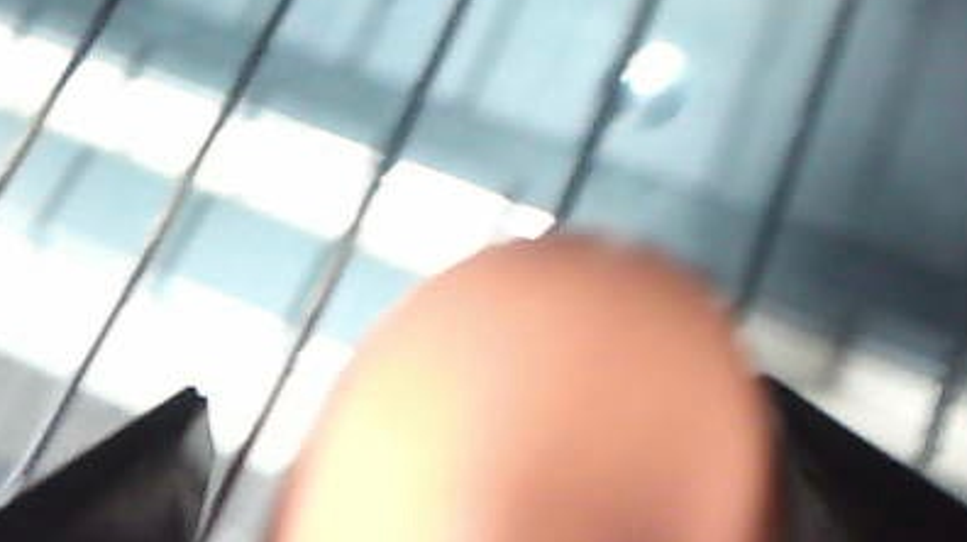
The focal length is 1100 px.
How much distance separates the camera from the egg? Measure in cm. From the lens, the egg is about 8.6 centimeters away.
Sideways distance, fingertips to the egg? Measure in cm. Lining my fingers up with the egg takes a sideways move of 0.3 centimeters right.
